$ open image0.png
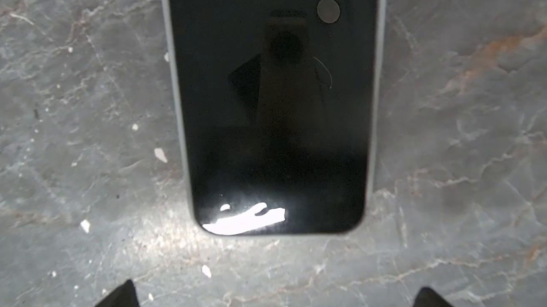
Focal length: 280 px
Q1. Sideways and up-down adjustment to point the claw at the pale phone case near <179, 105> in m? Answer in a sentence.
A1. Go 0.037 m left and 0.049 m up.

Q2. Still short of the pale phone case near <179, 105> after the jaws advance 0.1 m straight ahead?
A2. No

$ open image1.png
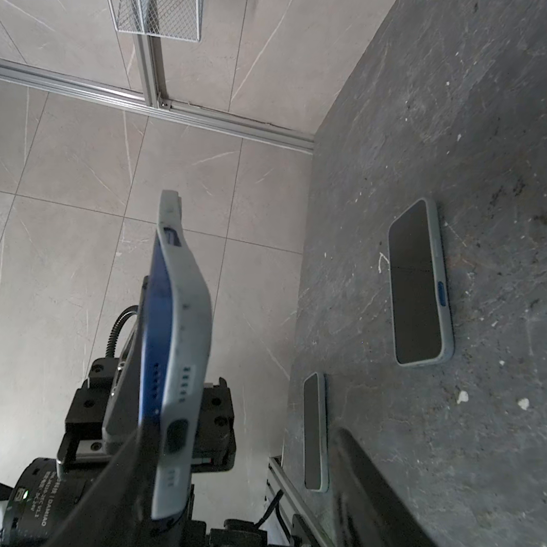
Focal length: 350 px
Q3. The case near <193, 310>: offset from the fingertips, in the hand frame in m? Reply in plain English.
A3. 0.012 m left, 0.033 m up and 0.011 m forward to reach the case near <193, 310>.

